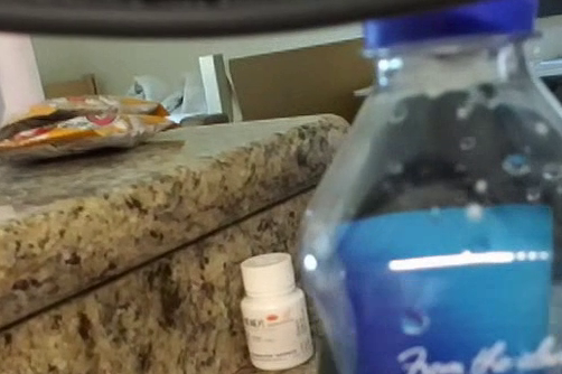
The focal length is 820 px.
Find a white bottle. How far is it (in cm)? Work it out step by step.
Position in the image: (273, 305)
Edges: (265, 254), (283, 369)
Size in the image = sqrt((283 - 265)**2 + (369 - 254)**2) = 116 px
True size ~ 6.2 cm
Distance = focal length * true size / size in the image = 820 * 6.2 / 116 = 43.8 cm
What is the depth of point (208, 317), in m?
0.41
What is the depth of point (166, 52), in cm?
456.7
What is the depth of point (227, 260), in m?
0.42
